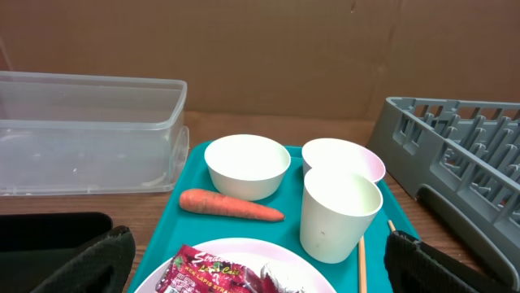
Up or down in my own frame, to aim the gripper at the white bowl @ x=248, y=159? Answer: down
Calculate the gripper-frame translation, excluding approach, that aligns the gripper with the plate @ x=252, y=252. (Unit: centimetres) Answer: left by 0.8 and down by 14.2
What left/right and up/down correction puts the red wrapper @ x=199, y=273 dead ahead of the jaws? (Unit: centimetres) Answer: left by 5.4 and down by 13.0
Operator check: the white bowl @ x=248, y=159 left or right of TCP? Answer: left
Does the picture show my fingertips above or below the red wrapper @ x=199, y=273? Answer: above
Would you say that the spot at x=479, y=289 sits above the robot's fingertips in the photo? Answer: no
